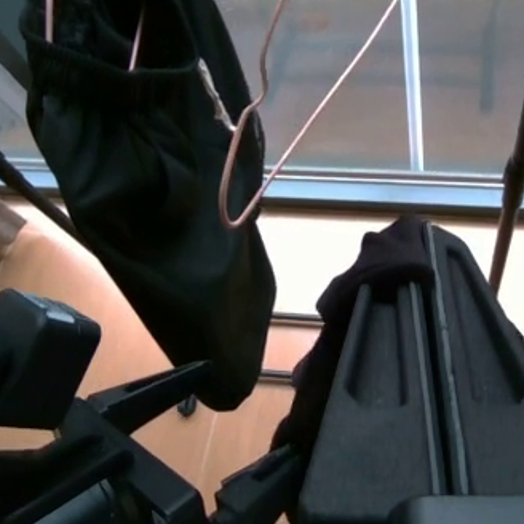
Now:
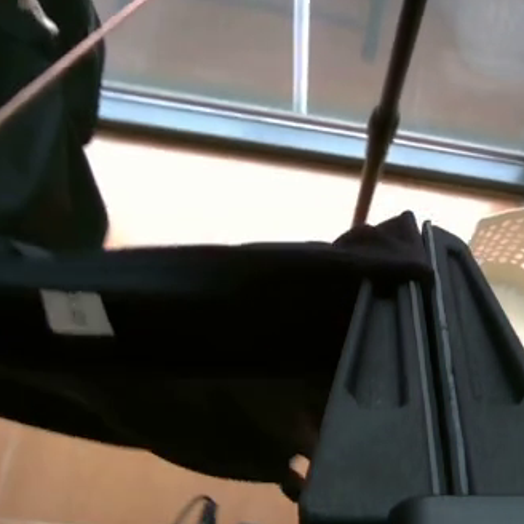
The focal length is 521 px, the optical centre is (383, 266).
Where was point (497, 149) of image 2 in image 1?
out of view
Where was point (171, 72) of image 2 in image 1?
[308, 149]
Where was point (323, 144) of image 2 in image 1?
[449, 196]
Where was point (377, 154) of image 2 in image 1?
[513, 201]
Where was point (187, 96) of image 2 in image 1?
[323, 168]
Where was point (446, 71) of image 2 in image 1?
out of view
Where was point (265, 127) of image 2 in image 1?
[394, 186]
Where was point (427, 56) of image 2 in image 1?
out of view
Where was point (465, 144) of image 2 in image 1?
out of view
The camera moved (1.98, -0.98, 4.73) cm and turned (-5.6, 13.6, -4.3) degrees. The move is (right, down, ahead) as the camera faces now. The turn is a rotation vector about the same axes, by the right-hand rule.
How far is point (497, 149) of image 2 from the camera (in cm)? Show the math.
Same point in image 1: out of view, so can't triangulate
Depth by eye: about 151.3 cm
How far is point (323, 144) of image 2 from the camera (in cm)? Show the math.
Same point in image 1: (449, 196)
Lens distortion: small
Without the rotation = (449, 196) rotated by (5.6, -13.6, 4.3) degrees = (332, 144)
Shift in x = 332 - 323 = 9 px, too small to triangulate
Depth by eye: about 145.1 cm
